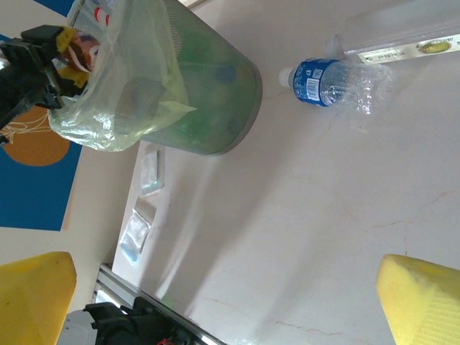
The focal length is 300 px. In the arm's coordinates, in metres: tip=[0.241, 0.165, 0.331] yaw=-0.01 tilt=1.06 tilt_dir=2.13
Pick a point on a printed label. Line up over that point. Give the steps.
Printed label: at (458, 42)
Spot straight below the gripper: (439, 272)
Offset right in the picture ≈ 0.070 m
Offset up in the picture ≈ 0.229 m
Picture right, in the arm's axes = (cos(yaw), sin(yaw)) = (cos(-0.01), sin(-0.01)) = (1.000, -0.010)
Picture up, in the arm's axes = (-sin(yaw), cos(yaw)) = (0.010, 1.000)
Move = offset right × picture right + offset up × picture up = 0.070 × (1.000, -0.010) + 0.229 × (0.010, 1.000) = (0.072, 0.228) m
New position = tip + move = (0.241, 0.165) + (0.072, 0.228) = (0.313, 0.393) m
Length of the move = √(0.072² + 0.228²) = 0.239 m
Lined up already (within 0.02 m)? 0.239 ≥ 0.02, so no
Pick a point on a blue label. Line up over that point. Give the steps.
Blue label: at (308, 76)
Spot straight below the gripper: (439, 272)
Offset right in the picture ≈ -0.086 m
Offset up in the picture ≈ 0.247 m
Picture right, in the arm's axes = (cos(yaw), sin(yaw)) = (cos(-0.01), sin(-0.01)) = (1.000, -0.010)
Picture up, in the arm's axes = (-sin(yaw), cos(yaw)) = (0.010, 1.000)
Move = offset right × picture right + offset up × picture up = -0.086 × (1.000, -0.010) + 0.247 × (0.010, 1.000) = (-0.084, 0.248) m
New position = tip + move = (0.241, 0.165) + (-0.084, 0.248) = (0.157, 0.413) m
Length of the move = √((-0.084)² + 0.248²) = 0.262 m
Lined up already (within 0.02 m)? 0.262 ≥ 0.02, so no
